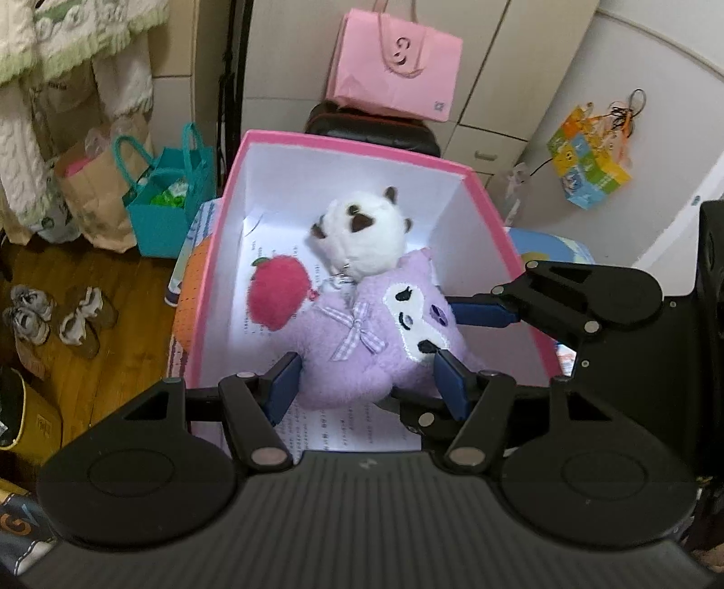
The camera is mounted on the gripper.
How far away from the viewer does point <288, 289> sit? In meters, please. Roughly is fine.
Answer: The camera sees point <288, 289> at a depth of 0.24 m.
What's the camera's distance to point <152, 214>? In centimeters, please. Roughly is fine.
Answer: Along the camera's viewing axis, point <152, 214> is 69 cm out.
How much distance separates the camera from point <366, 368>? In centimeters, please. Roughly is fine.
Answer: The depth of point <366, 368> is 15 cm.
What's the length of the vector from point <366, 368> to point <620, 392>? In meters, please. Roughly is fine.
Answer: The 3D distance between point <366, 368> and point <620, 392> comes to 0.11 m.
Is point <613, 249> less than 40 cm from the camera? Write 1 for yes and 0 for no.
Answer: 0
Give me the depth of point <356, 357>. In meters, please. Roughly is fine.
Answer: Seen from the camera, point <356, 357> lies at a depth of 0.15 m.
